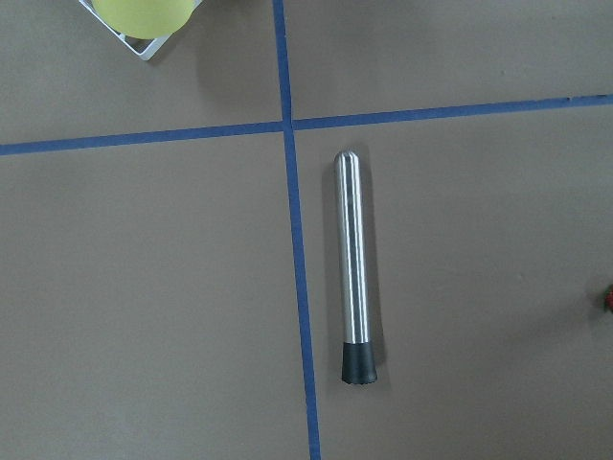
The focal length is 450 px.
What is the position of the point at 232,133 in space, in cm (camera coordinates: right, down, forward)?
(-7.0, -9.3, 41.7)

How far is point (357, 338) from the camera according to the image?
39.5 cm

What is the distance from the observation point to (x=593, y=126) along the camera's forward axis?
41.7 cm

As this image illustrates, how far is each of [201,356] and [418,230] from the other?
0.765 feet

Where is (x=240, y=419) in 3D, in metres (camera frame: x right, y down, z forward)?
(-0.061, 0.174, 0.414)

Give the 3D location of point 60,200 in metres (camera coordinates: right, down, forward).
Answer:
(-0.230, -0.030, 0.416)

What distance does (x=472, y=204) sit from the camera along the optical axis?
1.367ft

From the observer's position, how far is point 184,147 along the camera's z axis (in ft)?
1.37

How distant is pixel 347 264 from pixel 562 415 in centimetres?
24.8

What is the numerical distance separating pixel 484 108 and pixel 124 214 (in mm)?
351

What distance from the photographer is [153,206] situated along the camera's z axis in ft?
1.37

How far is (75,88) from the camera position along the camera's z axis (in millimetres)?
417

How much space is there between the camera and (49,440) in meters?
0.41

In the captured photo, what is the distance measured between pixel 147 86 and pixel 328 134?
0.17 m

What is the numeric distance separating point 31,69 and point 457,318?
1.519ft

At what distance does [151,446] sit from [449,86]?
0.44 metres

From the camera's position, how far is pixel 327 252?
1.365 ft

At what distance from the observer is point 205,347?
0.41 m
